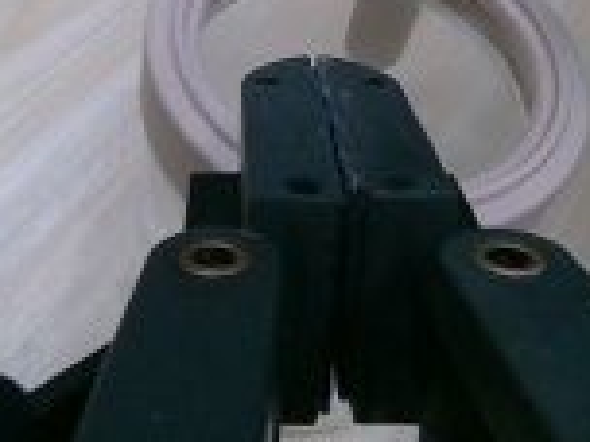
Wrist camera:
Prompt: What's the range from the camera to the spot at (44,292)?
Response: 21.2 centimeters.

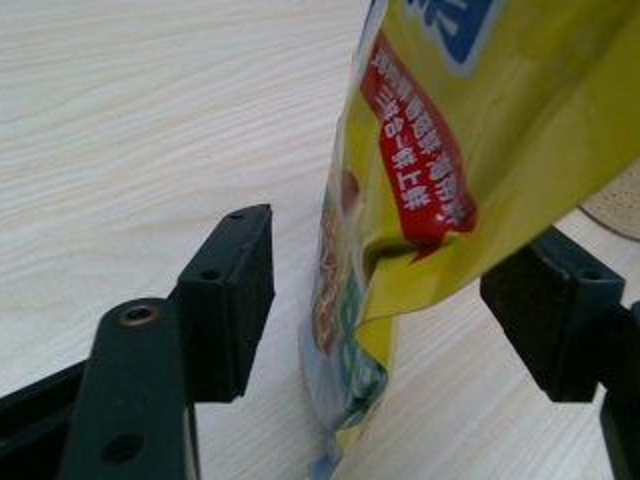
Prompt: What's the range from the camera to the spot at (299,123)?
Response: 26.2 centimeters.

